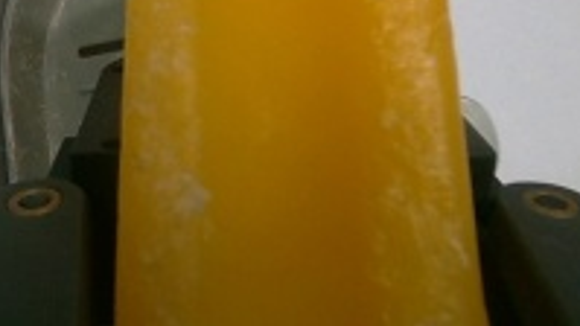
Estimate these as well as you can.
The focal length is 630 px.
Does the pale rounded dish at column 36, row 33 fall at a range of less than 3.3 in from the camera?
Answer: No
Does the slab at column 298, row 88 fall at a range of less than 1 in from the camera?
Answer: No
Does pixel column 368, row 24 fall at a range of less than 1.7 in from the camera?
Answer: No
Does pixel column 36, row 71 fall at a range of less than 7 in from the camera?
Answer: Yes
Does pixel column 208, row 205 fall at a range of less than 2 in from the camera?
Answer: No
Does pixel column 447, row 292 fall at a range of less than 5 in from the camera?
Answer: Yes
